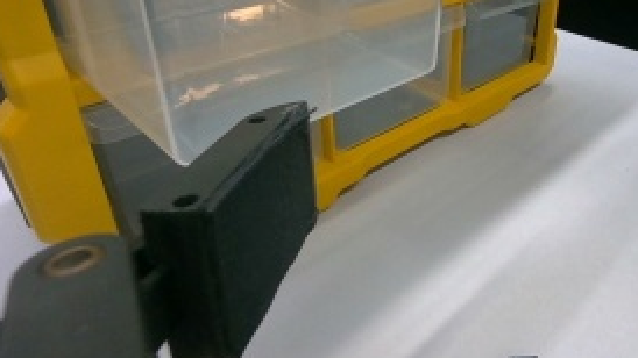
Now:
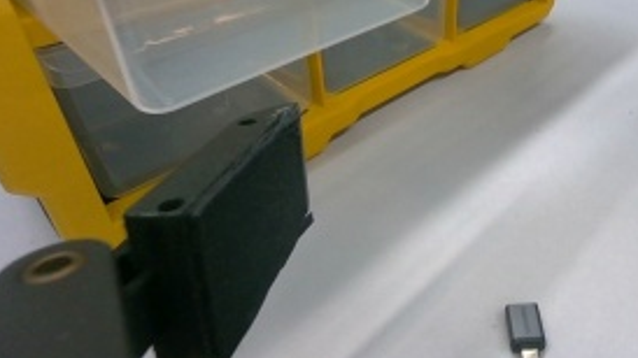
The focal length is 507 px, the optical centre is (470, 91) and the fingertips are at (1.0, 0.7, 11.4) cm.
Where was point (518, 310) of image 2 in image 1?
out of view
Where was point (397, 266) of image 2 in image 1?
[400, 319]
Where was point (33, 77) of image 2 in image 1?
[77, 134]
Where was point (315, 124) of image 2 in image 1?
[326, 179]
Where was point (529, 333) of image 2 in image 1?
out of view
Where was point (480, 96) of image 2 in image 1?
[483, 153]
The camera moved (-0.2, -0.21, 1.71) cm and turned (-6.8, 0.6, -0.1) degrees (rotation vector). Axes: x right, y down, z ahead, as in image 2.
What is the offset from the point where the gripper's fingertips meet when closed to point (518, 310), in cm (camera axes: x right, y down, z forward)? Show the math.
Same point in image 1: out of view, so can't triangulate
Estimated depth ~ 21.5 cm
Right of the camera = (x - centre x) * depth / focal length = (518 - 470) * 21.5 / 507 = 2.0 cm
Down from the camera = (y - centre y) * depth / focal length = (310 - 91) * 21.5 / 507 = 9.3 cm
Offset = (right, down, depth) - fingertips = (2.0, 9.3, 21.5) - (1.0, 0.7, 11.4) = (1.0, 8.6, 10.1) cm
Would the fingertips close on that exact spot? no
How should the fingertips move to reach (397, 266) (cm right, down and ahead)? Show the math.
Same point in image 1: (400, 319)
Lens distortion: small
Without the rotation = (400, 319) rotated by (6.8, -0.6, 0.1) degrees = (397, 250)
Parallax in y = 250 - 266 = -16 px
Pixels from centre = 250 - 91 = 159 px
Depth = (focal length * move down - pixels from centre * move ahead) / parallax = (507 * (-0.21) - 159 * 1.71) / (-16) = (-106.47 - 271.89) / (-16) = -378.36 / (-16) = 23.6 cm
Right of the camera = (x - centre x) * depth / focal length = (397 - 470) * 23.6 / 507 = -3.4 cm
Down from the camera = (y - centre y) * depth / focal length = (266 - 91) * 23.6 / 507 = 8.1 cm
Offset = (right, down, depth) - fingertips = (-3.4, 8.1, 23.6) - (1.0, 0.7, 11.4) = (-4.4, 7.4, 12.2) cm
Would the fingertips close on that exact spot? no
